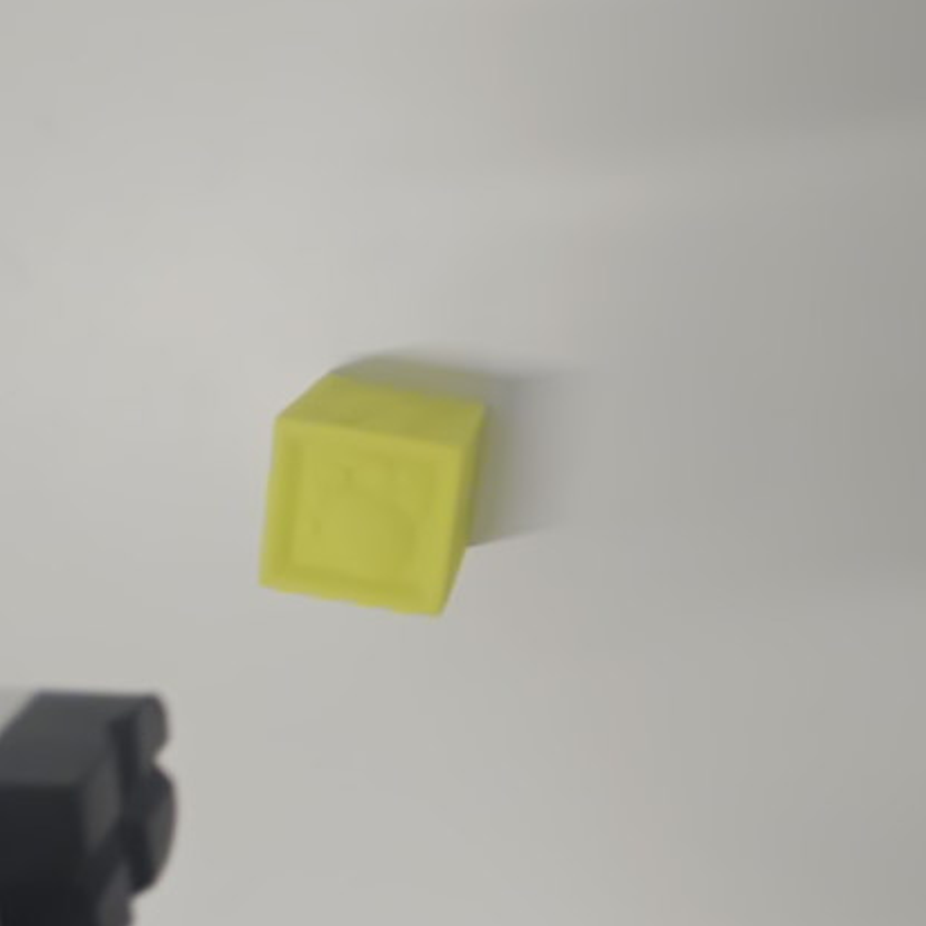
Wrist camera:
**Set the gripper width for the small yellow plastic cube at 371,495: how wide is it? Measure in millimetres.**
58

**For this image, determine the depth of the small yellow plastic cube at 371,495. Measure in millimetres.**
331

